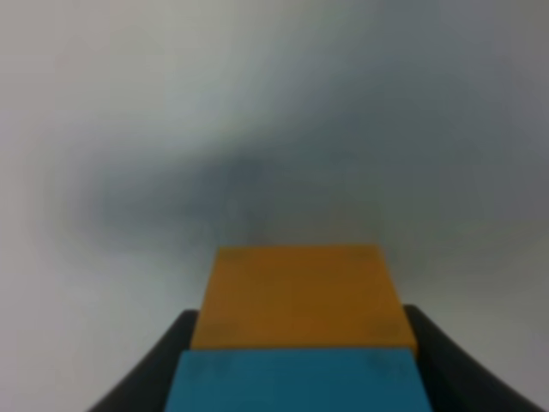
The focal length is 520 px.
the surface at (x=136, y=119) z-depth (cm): 14
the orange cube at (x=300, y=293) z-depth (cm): 11
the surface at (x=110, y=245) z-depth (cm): 15
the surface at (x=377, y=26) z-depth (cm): 13
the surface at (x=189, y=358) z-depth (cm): 9
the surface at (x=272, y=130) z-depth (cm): 14
